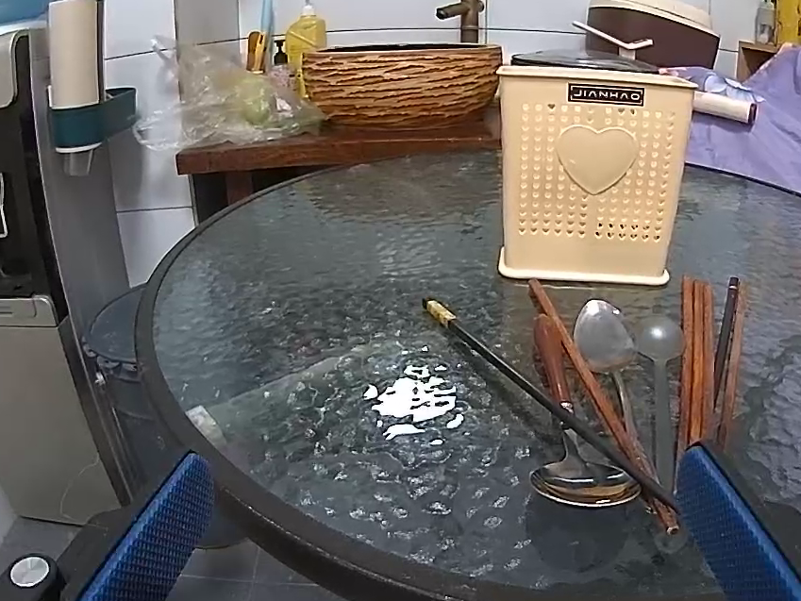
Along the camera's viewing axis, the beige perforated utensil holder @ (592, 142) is 0.39 meters out.
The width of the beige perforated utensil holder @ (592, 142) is 0.13 meters.
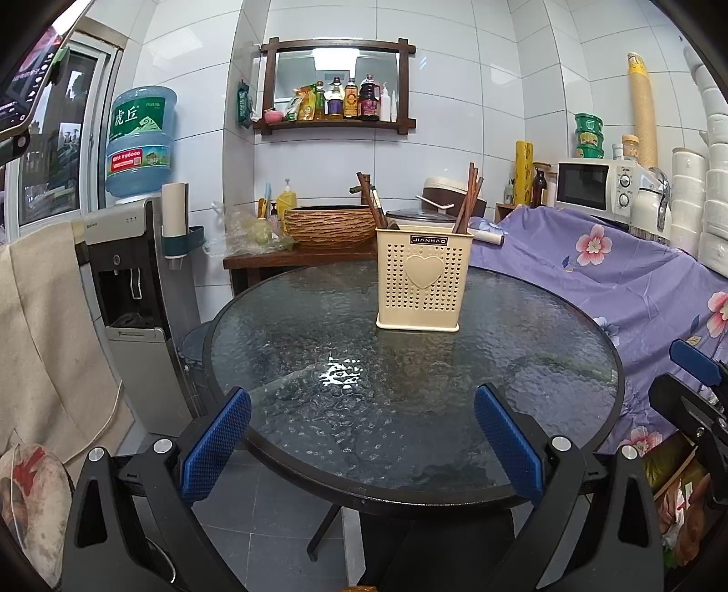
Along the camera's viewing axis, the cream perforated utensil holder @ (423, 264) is 0.39 meters out.
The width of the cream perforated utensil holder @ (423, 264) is 0.13 meters.
